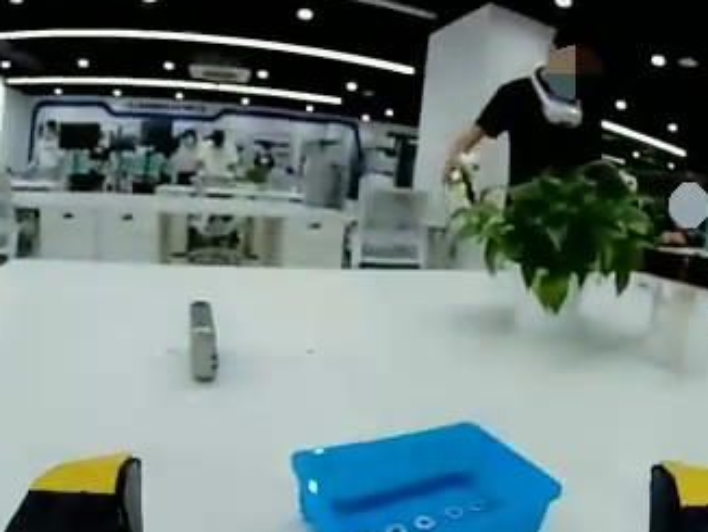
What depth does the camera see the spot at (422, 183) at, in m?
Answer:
About 3.843 m
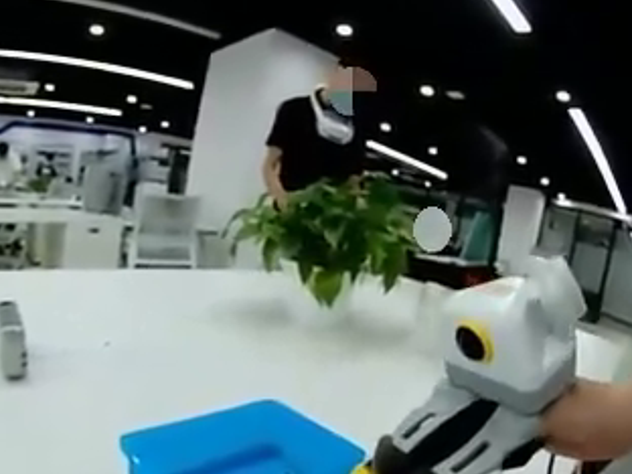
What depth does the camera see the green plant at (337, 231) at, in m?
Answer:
About 0.772 m
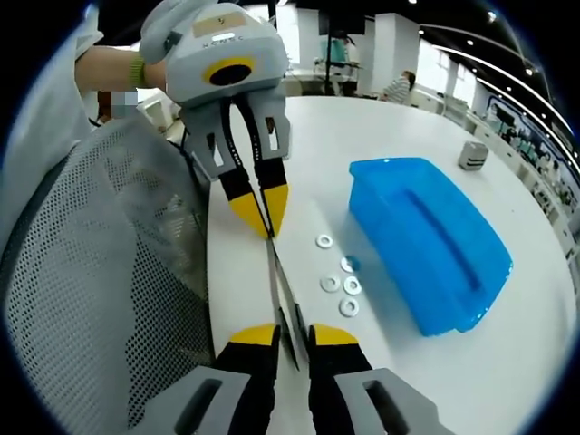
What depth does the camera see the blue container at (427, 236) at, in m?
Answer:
About 0.171 m
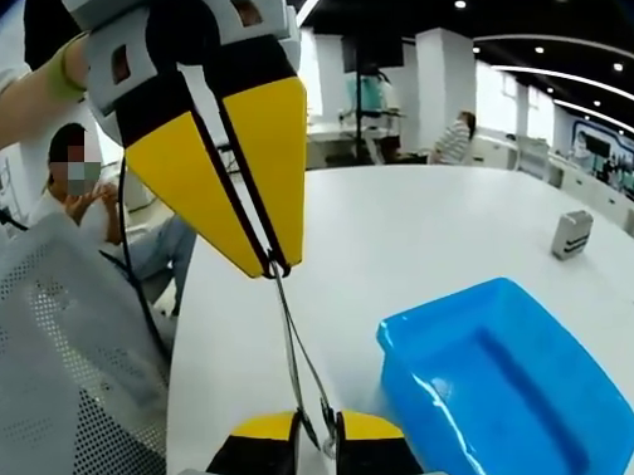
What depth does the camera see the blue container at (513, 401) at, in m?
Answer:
About 0.117 m
